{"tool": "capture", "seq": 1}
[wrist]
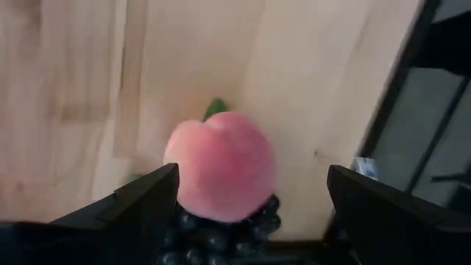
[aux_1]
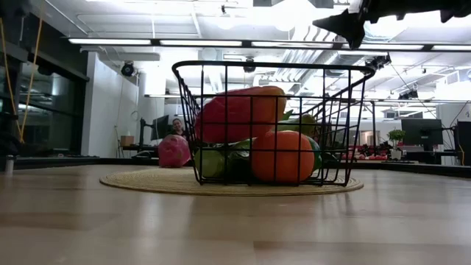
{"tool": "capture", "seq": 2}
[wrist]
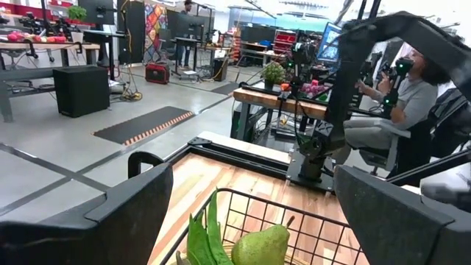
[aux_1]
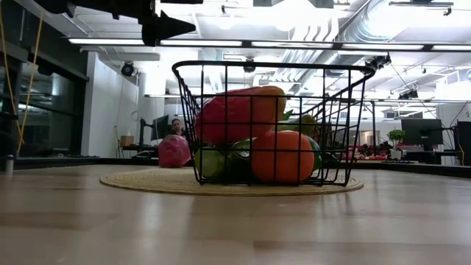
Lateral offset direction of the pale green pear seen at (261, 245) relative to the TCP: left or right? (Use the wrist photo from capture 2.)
Right.
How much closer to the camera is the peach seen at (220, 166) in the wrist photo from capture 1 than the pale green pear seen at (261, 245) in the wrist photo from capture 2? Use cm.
16.9 cm.
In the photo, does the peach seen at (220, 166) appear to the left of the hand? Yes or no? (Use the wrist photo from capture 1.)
Yes.
